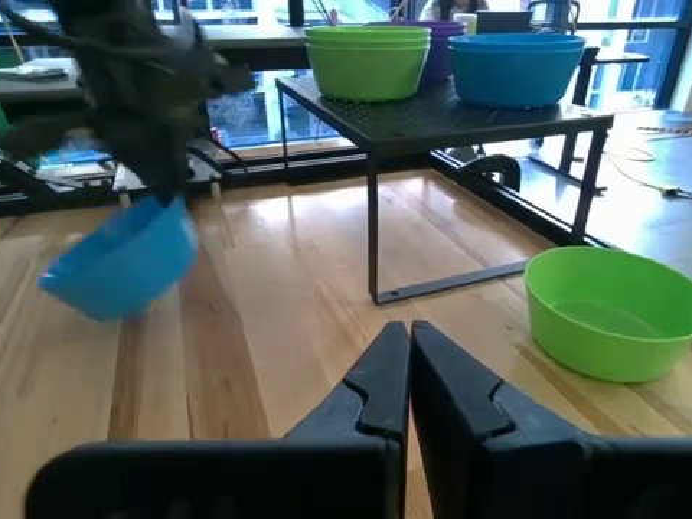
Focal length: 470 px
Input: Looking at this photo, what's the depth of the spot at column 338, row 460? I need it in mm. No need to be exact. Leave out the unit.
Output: 34
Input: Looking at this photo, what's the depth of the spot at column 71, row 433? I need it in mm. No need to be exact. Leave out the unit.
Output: 279
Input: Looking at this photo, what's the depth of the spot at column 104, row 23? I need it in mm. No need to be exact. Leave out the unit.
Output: 298
